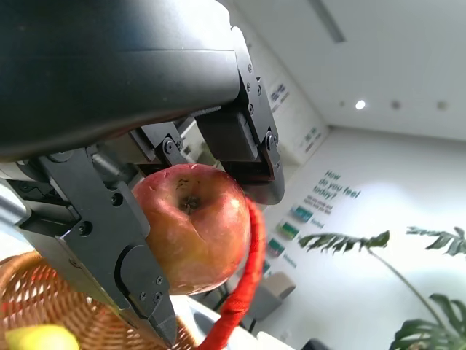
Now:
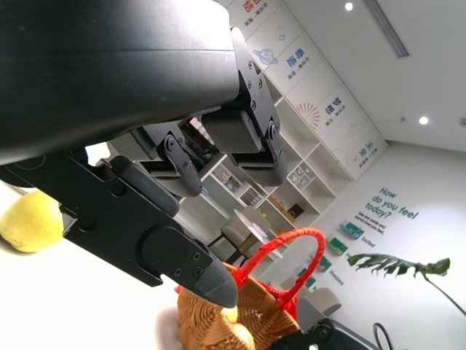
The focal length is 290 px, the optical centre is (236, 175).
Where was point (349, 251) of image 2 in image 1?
[300, 234]
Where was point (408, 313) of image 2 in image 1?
[356, 286]
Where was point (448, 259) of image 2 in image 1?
[388, 232]
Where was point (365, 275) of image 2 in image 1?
[315, 255]
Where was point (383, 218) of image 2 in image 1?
[329, 199]
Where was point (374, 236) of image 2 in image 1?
[322, 217]
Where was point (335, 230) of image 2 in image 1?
[286, 215]
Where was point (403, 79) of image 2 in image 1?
[341, 64]
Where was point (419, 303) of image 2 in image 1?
[365, 275]
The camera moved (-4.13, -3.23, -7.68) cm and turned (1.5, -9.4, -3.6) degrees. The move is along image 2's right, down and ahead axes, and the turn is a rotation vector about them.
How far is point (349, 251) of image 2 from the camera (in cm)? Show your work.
In image 1: (300, 234)
Lens distortion: small
Without the rotation = (300, 234) rotated by (-1.5, 9.4, 3.6) degrees = (348, 251)
Disparity in x = 348 − 349 = -1 px, too small to triangulate
Estimated depth ≈ 332.9 cm
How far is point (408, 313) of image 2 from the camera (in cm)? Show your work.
In image 1: (356, 286)
Lens distortion: small
Without the rotation = (356, 286) rotated by (-1.5, 9.4, 3.6) degrees = (410, 315)
Disparity in x = 410 − 408 = 2 px, too small to triangulate
Estimated depth ≈ 246.8 cm
